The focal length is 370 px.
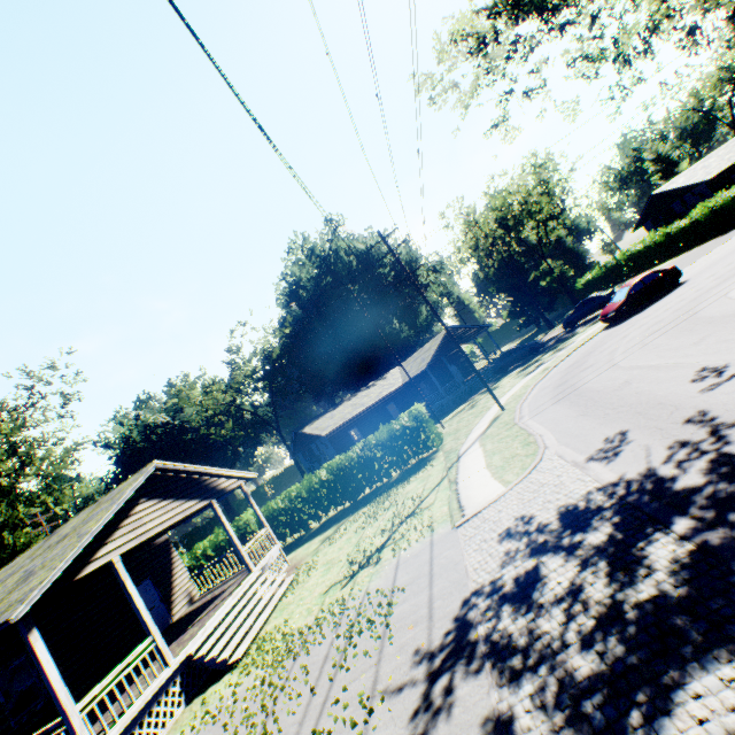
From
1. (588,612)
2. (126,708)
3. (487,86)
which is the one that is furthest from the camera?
(487,86)

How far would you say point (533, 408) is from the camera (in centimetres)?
1645

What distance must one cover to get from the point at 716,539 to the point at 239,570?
61.5ft

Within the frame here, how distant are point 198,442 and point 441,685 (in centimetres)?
6349

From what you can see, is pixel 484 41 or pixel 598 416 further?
pixel 484 41

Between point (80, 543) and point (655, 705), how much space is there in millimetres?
11921

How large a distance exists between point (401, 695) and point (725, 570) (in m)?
4.74

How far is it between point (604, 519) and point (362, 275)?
56.2 meters

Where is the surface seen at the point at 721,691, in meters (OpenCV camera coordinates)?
(3.16, 2.90, 3.28)

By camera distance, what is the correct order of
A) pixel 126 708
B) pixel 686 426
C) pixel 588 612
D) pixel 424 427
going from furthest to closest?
pixel 424 427
pixel 126 708
pixel 686 426
pixel 588 612

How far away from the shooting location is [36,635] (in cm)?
822

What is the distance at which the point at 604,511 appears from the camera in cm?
666

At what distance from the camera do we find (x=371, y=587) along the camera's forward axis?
9.78 meters

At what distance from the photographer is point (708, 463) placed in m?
6.18

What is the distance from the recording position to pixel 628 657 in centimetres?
404

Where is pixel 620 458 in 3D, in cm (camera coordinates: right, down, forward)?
(550, 198, 798)

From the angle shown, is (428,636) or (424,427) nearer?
(428,636)

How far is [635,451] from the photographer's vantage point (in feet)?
25.8

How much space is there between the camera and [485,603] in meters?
6.40

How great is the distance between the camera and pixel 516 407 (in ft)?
59.8

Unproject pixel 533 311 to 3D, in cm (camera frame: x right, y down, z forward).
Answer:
(2558, -859, 5666)

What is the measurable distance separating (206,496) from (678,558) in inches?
607

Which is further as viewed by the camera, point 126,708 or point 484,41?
point 484,41
